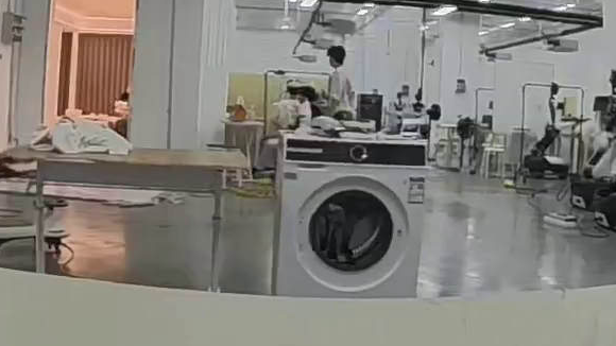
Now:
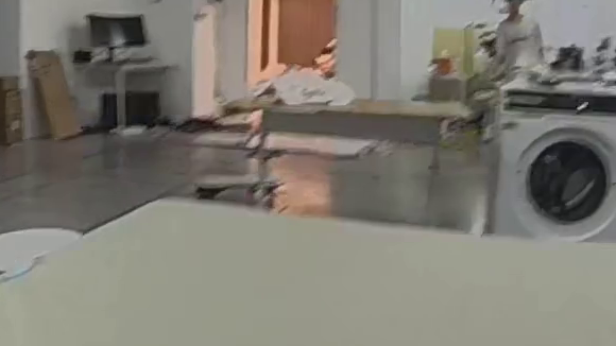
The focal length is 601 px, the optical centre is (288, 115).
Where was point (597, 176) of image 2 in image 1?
[383, 224]
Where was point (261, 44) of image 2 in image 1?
[59, 86]
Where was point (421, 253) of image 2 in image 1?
[173, 317]
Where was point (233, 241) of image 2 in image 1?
out of view
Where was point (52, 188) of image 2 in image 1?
out of view
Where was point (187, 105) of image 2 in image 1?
out of view
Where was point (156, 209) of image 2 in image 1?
out of view
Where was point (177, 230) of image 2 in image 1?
out of view
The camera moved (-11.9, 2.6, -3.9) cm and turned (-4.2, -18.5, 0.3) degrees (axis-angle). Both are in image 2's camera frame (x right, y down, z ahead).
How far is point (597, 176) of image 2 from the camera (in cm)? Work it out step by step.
Same point in image 1: (383, 224)
Lens distortion: too large to triangulate
Depth ≈ 229.7 cm
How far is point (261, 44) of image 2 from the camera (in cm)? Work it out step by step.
Same point in image 1: (59, 86)
Lens distortion: too large to triangulate
Depth ≈ 801.5 cm
